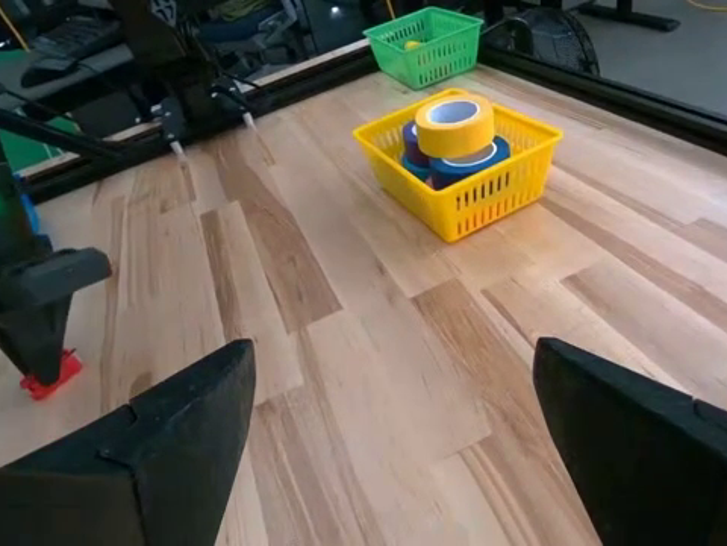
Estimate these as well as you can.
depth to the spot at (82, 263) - 12.4 in.
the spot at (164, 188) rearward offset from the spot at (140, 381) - 9.8 in.
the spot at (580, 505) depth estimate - 8.7 in.
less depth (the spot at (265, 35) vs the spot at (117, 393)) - The spot at (117, 393).
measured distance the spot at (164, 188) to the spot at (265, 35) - 123.7 in.
